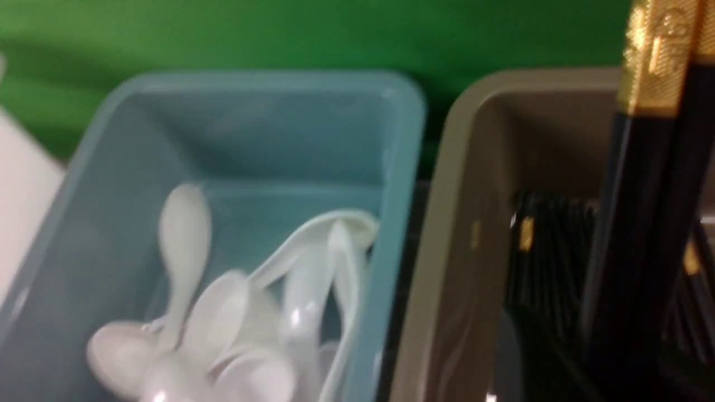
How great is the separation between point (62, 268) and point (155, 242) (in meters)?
0.063

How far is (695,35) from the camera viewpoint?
0.063 metres

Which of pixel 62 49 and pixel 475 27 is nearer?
pixel 475 27

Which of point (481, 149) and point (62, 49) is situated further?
point (62, 49)

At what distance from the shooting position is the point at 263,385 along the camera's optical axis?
27.9 centimetres

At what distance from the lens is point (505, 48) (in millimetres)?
277

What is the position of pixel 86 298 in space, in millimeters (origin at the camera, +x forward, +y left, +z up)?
(323, 179, -57)

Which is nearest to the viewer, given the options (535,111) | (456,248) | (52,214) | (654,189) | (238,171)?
(654,189)

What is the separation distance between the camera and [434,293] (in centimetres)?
23.1

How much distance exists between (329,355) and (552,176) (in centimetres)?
17.1

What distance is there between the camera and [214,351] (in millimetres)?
304

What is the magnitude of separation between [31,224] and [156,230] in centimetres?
10.4

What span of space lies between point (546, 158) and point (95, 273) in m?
0.291

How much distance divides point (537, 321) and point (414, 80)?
9.21 inches

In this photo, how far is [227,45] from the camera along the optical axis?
31.9 centimetres

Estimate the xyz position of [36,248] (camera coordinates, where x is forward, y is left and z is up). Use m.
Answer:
(0.306, 0.199, -0.023)

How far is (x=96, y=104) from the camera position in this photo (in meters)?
0.388

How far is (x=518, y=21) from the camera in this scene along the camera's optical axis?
10.17 inches

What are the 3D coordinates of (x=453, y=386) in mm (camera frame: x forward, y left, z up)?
(244, -41, -85)

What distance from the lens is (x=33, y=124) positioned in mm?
425

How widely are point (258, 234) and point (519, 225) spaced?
0.183 m

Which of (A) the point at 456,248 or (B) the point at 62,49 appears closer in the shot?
(A) the point at 456,248

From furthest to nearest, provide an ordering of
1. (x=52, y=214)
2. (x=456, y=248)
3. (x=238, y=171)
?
(x=238, y=171) → (x=52, y=214) → (x=456, y=248)
